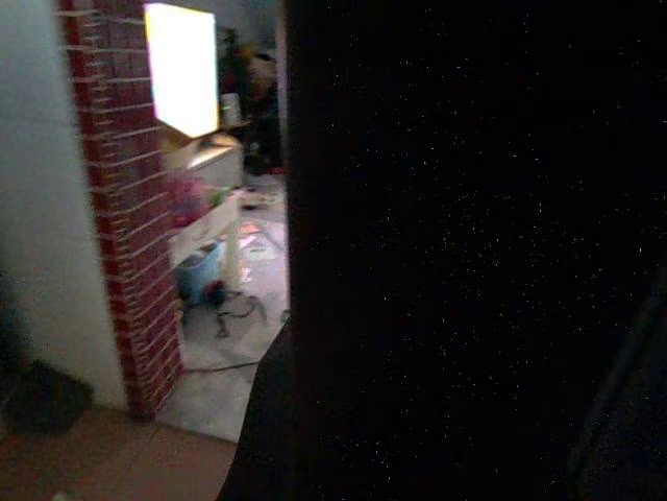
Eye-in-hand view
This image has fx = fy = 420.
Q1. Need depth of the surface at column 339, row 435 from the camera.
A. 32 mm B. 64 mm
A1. B. 64 mm

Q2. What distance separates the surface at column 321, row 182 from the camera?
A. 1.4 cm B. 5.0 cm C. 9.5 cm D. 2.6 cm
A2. B. 5.0 cm

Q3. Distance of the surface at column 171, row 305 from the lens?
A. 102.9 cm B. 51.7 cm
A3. A. 102.9 cm

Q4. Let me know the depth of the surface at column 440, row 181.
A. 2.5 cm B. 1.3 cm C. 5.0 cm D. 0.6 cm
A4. C. 5.0 cm

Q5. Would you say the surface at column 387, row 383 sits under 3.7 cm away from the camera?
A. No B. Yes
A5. A. No

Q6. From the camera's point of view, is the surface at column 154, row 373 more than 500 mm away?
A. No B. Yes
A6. B. Yes

